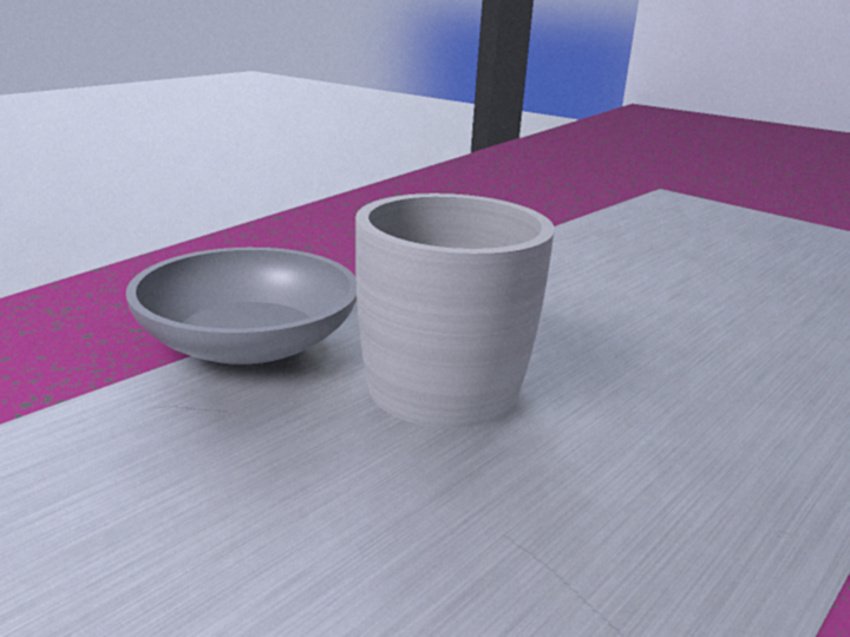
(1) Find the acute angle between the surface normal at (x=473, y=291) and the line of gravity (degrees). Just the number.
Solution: 89
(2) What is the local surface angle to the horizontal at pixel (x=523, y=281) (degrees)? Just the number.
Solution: 89
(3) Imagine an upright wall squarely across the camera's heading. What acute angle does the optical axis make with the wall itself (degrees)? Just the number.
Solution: 66
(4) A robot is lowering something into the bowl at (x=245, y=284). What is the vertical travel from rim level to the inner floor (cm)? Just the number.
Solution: 1.9
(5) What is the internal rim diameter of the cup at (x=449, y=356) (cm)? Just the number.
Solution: 5.7
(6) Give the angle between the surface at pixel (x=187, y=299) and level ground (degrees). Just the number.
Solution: 41
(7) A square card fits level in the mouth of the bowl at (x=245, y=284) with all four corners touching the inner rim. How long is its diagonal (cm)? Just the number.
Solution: 7.9
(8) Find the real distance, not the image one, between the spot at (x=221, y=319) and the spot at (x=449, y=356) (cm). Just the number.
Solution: 11.3
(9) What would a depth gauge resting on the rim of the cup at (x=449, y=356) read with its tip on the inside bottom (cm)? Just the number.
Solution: 5.6
